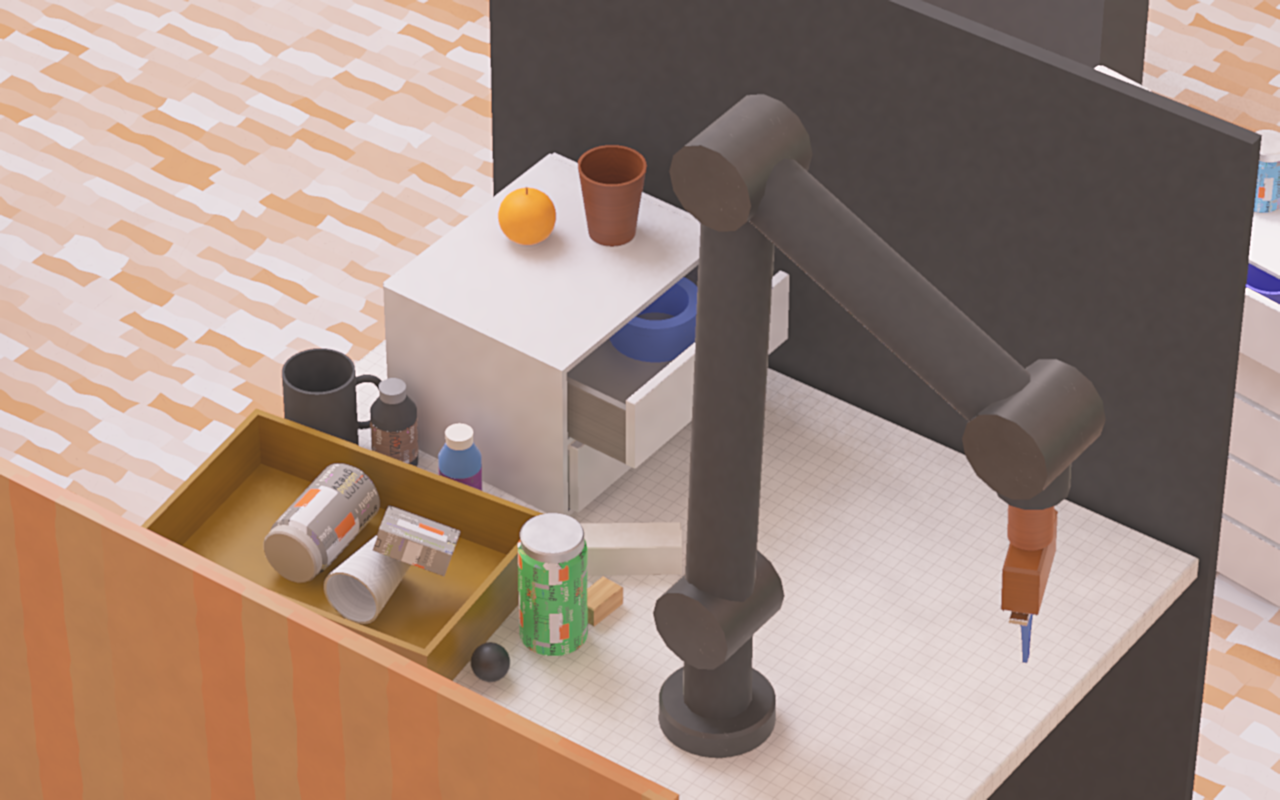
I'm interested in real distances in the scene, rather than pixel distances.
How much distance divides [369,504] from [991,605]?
0.69 m

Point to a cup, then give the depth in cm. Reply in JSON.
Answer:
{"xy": [611, 193], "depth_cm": 525.3}

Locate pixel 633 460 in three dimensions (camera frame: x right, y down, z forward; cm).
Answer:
(-0.7, 6.6, 516.4)

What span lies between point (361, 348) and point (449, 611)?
1884 millimetres

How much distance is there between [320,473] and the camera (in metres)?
5.31

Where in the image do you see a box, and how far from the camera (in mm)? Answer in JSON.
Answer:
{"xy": [416, 541], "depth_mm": 5091}

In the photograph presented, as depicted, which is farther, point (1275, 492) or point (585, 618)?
point (1275, 492)

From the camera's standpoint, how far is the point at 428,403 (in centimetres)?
531.6

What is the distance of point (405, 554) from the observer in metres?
5.10

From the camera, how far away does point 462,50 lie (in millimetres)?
7596

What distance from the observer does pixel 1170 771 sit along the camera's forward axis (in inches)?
214.68

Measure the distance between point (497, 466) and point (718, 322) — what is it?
71.9 cm

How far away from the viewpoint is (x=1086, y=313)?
514.5 cm

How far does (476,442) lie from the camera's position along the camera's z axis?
5.30 m

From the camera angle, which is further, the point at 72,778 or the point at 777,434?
the point at 777,434

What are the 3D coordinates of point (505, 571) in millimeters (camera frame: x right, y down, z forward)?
(-145, 185, 5106)

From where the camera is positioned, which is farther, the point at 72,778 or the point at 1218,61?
the point at 1218,61

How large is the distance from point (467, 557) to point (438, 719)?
31.34 inches

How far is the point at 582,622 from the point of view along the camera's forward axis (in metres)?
5.09
